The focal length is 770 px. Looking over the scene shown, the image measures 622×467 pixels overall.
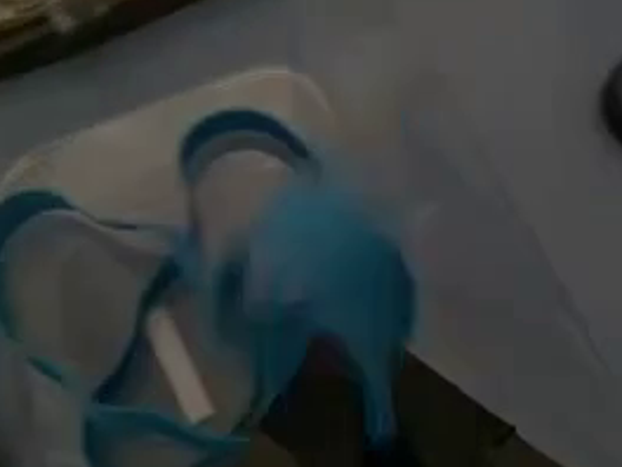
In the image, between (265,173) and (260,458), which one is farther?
(265,173)

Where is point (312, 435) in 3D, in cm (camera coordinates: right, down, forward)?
(0.0, 1.9, 7.4)

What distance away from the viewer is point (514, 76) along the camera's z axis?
0.31 metres

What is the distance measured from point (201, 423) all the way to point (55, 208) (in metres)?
0.10

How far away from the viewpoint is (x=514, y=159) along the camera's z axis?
11.68 inches

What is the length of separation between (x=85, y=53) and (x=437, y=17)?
0.15 m

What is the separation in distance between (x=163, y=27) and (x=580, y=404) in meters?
0.23

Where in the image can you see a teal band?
(323, 281)

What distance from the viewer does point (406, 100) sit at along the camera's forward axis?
0.31 metres

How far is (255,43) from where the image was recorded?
12.85 inches

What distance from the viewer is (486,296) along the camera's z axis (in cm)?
27.5

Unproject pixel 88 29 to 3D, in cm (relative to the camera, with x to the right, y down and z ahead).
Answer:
(-9.5, -8.7, 32.3)

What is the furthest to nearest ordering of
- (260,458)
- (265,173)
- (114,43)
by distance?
(114,43) > (265,173) > (260,458)

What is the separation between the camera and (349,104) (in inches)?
12.26

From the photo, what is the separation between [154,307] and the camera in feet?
0.91

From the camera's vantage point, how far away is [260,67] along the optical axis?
321 millimetres

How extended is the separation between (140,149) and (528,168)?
15.3 cm

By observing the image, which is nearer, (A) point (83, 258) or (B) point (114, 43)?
(A) point (83, 258)
